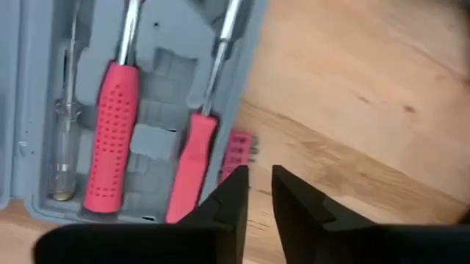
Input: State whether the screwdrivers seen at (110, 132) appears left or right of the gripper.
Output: Left
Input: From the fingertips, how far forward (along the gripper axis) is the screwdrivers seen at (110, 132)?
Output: About 4.8 cm
